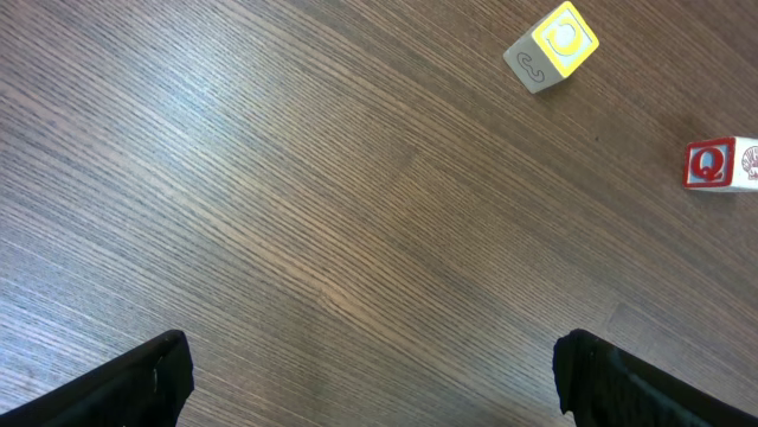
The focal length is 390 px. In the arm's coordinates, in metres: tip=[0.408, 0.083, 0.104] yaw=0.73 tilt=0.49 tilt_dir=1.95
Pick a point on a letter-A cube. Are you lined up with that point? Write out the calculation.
Letter-A cube: pixel (559, 42)
Where the gripper would land: (339, 275)
Error right in the picture: about 0.110 m
Error up in the picture: about 0.124 m
Picture right, in the arm's axes = (cos(yaw), sin(yaw)) = (cos(0.73), sin(0.73)) = (0.745, 0.667)
Picture up, in the arm's axes = (-sin(yaw), cos(yaw)) = (-0.667, 0.745)
Move = error right * picture right + error up * picture up = 0.110 * (0.745, 0.667) + 0.124 * (-0.667, 0.745) = (-0.001, 0.166) m
Target = tip + move = (0.408, 0.083) + (-0.001, 0.166) = (0.407, 0.249) m
Length of the move = sqrt((-0.001)^2 + 0.166^2) = 0.166 m
Lined up (within 0.02 m)? 0.166 >= 0.02, so no
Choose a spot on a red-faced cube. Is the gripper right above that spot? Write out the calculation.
Red-faced cube: pixel (723, 159)
Where the gripper would land: (339, 275)
Error right in the picture: about 0.226 m
Error up in the picture: about 0.070 m
Picture right, in the arm's axes = (cos(yaw), sin(yaw)) = (cos(0.73), sin(0.73)) = (0.745, 0.667)
Picture up, in the arm's axes = (-sin(yaw), cos(yaw)) = (-0.667, 0.745)
Move = error right * picture right + error up * picture up = 0.226 * (0.745, 0.667) + 0.070 * (-0.667, 0.745) = (0.122, 0.203) m
Target = tip + move = (0.408, 0.083) + (0.122, 0.203) = (0.530, 0.286) m
Length of the move = sqrt(0.122^2 + 0.203^2) = 0.237 m
Lined up (within 0.02 m)? 0.237 >= 0.02, so no
